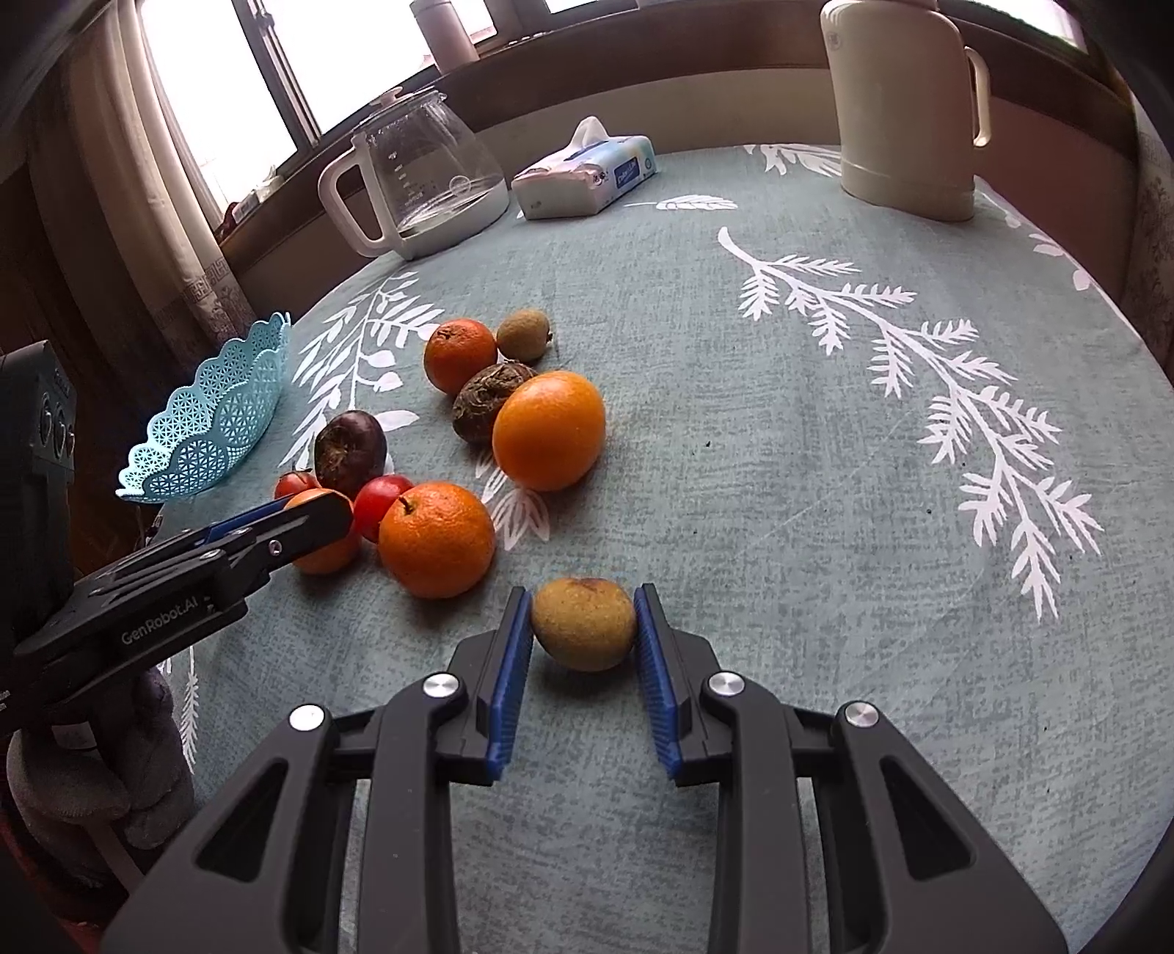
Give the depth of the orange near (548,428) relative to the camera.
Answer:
around 14.5 centimetres
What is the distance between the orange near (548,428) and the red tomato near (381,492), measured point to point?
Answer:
around 7.4 centimetres
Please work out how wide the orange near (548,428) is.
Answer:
around 3.7 centimetres
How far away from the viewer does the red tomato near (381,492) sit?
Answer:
around 16.5 centimetres
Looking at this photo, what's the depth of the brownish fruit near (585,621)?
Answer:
around 10.7 centimetres
